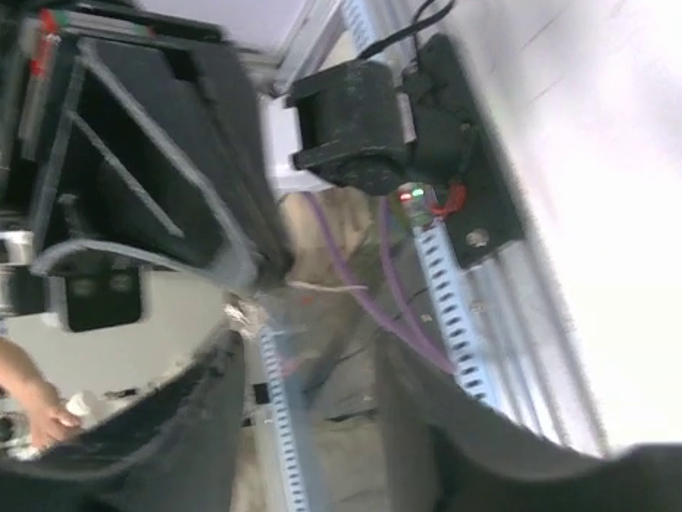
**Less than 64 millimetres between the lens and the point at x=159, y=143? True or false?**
False.

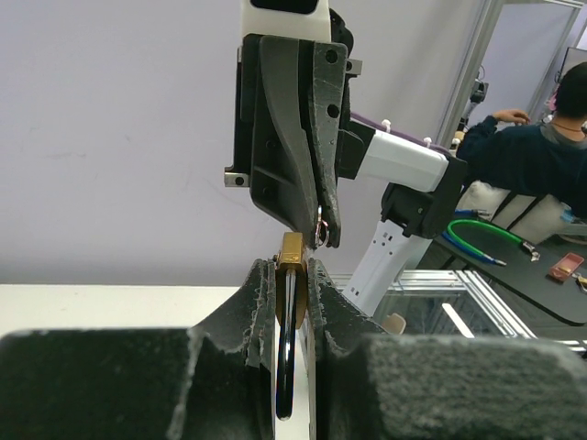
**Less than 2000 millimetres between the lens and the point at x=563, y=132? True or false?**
True.

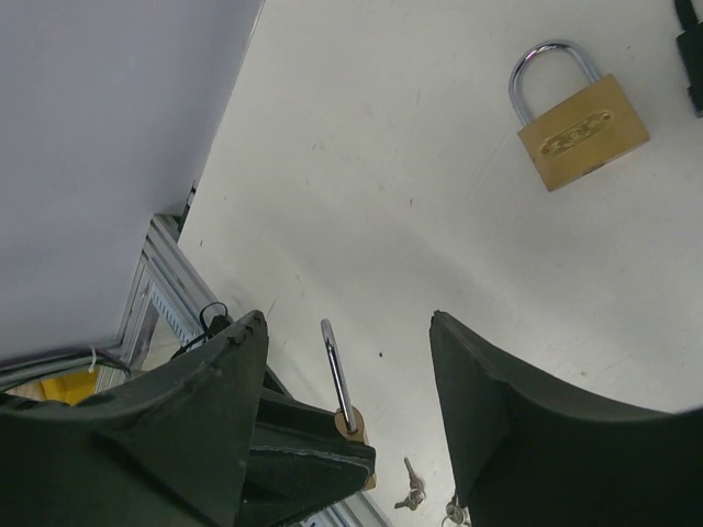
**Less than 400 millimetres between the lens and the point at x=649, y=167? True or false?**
True.

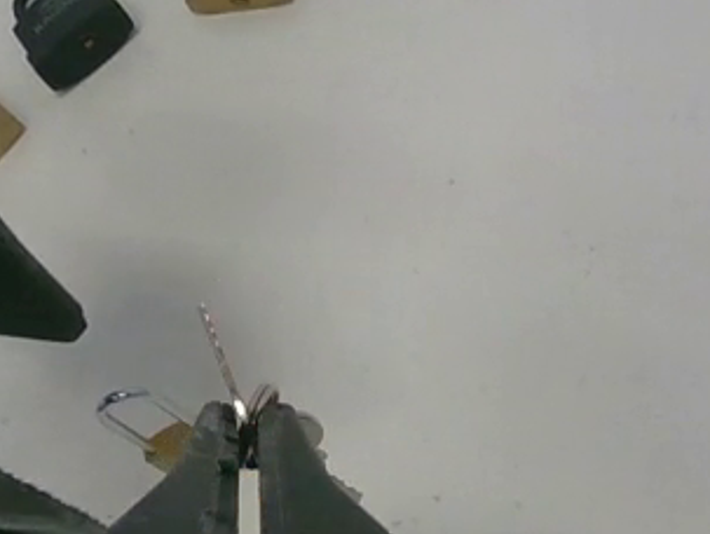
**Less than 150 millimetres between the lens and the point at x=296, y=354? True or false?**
False.

